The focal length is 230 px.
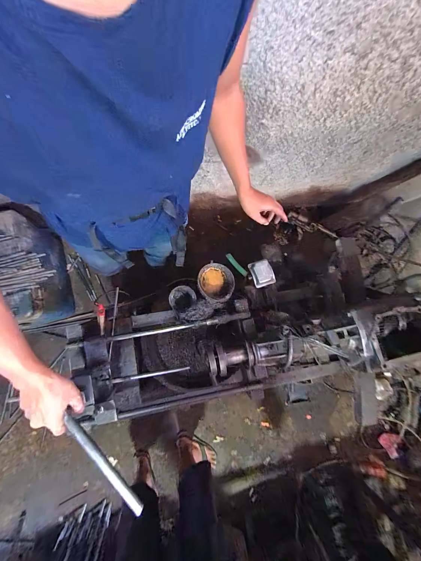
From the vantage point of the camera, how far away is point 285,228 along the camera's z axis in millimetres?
1489

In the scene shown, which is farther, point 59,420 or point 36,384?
point 59,420

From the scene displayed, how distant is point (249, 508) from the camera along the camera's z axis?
45.53 inches

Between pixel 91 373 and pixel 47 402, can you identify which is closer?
pixel 47 402

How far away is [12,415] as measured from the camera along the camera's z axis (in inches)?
47.33

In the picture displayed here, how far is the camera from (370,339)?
59.7cm

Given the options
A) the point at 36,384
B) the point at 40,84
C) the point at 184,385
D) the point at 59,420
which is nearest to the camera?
the point at 40,84

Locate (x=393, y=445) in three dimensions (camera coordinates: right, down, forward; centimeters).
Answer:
(106.2, 95.6, 131.4)

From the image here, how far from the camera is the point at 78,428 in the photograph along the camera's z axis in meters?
0.427

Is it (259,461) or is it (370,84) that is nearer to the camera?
(370,84)

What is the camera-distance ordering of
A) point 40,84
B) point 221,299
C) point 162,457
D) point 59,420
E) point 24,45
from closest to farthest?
point 24,45 < point 40,84 < point 59,420 < point 221,299 < point 162,457

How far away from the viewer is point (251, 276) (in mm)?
760

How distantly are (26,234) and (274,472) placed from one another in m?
1.727

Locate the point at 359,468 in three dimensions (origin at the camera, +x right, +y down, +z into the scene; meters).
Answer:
(0.838, 1.060, 1.277)

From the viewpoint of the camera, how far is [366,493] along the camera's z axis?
122.1cm

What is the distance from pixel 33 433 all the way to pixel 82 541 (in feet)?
1.813

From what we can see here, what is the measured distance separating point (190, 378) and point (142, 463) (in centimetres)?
58.0

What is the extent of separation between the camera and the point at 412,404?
4.330 ft

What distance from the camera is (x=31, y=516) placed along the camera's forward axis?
1136 mm

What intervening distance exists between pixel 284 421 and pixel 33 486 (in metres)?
1.372

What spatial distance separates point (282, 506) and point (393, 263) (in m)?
1.516

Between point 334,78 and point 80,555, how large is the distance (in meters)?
2.090

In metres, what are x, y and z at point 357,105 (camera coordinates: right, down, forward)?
(0.505, -0.603, 0.778)
